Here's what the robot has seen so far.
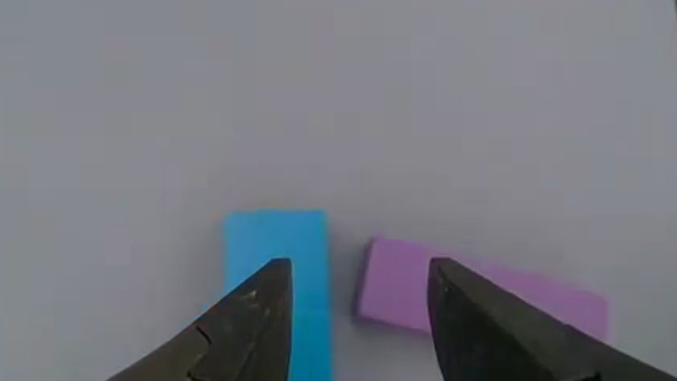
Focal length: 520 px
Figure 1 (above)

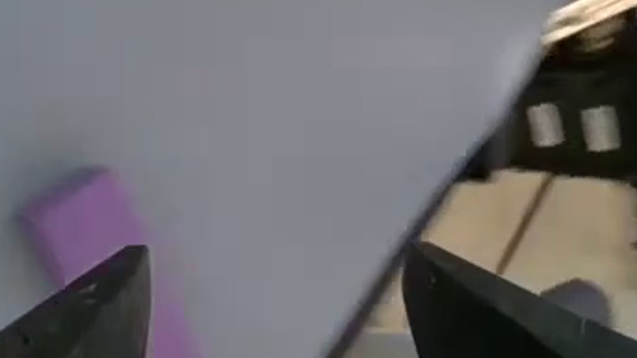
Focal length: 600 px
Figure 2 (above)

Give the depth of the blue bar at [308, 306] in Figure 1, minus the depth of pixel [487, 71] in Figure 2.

-187 millimetres.

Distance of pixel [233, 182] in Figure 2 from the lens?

Around 199 millimetres.

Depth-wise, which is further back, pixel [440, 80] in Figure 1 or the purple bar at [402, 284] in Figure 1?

Pixel [440, 80] in Figure 1.

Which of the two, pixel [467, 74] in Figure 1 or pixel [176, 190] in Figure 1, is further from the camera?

Pixel [467, 74] in Figure 1.

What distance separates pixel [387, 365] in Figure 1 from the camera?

Around 150 millimetres.

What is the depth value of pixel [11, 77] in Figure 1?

Around 156 millimetres.

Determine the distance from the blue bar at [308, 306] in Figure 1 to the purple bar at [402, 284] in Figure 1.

Around 27 millimetres.

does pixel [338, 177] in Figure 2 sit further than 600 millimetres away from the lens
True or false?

False.

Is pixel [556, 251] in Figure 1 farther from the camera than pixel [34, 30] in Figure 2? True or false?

True.

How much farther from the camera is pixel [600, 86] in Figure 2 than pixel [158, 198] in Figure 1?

360 millimetres.

